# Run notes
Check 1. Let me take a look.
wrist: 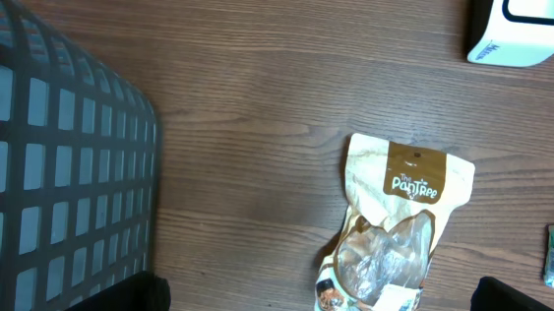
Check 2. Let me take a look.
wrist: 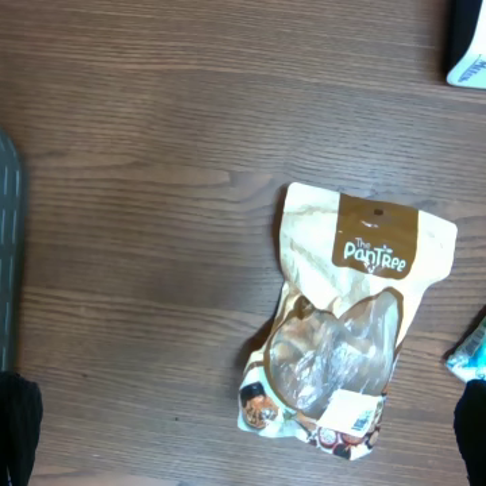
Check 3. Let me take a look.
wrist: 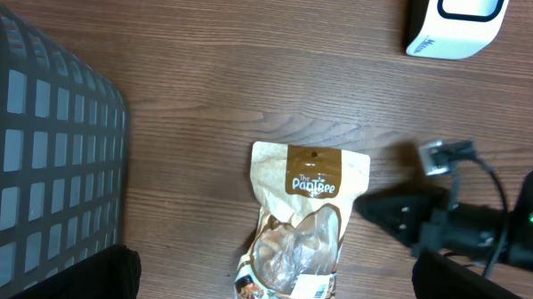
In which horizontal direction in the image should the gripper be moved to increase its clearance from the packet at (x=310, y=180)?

left

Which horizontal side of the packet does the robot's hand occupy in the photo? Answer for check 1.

left

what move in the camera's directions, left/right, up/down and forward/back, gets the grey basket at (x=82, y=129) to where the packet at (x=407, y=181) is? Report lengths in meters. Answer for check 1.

0.27 metres to the right / 0.04 metres down / 0.13 metres forward

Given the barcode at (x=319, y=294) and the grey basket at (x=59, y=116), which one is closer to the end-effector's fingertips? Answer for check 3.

the grey basket

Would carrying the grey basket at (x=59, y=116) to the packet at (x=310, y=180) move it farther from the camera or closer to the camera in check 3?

farther

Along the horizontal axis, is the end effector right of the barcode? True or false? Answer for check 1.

false

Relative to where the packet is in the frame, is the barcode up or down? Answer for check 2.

down

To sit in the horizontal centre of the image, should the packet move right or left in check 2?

left

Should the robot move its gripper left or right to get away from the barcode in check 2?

left

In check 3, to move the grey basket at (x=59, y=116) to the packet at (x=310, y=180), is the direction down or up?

down

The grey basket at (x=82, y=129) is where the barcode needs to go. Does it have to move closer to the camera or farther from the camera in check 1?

closer

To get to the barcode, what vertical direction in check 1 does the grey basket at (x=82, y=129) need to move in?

down

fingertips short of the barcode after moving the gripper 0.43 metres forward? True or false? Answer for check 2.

false

